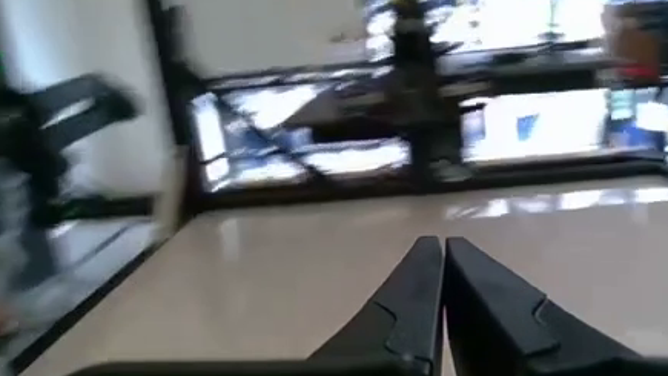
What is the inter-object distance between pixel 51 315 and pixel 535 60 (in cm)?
101.3

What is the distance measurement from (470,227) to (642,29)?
207.6cm

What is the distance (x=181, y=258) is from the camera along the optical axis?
0.652 m

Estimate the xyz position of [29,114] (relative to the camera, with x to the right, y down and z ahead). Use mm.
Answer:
(-452, -112, 807)

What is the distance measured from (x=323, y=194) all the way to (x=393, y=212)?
132 mm

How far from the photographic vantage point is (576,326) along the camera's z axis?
6.4 centimetres

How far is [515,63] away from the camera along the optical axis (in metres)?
1.080

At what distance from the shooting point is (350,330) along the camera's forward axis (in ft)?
0.220

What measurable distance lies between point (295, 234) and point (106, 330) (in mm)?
248

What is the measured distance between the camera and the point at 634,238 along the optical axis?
523mm

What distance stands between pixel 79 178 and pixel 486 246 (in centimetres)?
68.2

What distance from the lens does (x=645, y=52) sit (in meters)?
2.130

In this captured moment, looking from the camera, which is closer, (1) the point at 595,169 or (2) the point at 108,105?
(1) the point at 595,169

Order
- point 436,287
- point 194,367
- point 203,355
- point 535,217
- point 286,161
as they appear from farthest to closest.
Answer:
1. point 286,161
2. point 535,217
3. point 203,355
4. point 436,287
5. point 194,367

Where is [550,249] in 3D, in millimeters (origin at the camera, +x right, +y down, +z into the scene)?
(240, 68, 529)

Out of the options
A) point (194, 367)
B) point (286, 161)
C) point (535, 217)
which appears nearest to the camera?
point (194, 367)

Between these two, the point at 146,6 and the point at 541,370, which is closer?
the point at 541,370

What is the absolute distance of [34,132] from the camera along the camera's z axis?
81.5 centimetres

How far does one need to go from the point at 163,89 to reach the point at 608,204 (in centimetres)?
64.2

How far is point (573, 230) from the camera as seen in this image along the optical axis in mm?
567

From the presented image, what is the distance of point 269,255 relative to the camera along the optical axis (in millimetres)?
623

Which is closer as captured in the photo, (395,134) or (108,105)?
(395,134)

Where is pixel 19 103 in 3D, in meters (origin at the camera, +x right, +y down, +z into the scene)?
(-0.458, -0.125, 0.791)
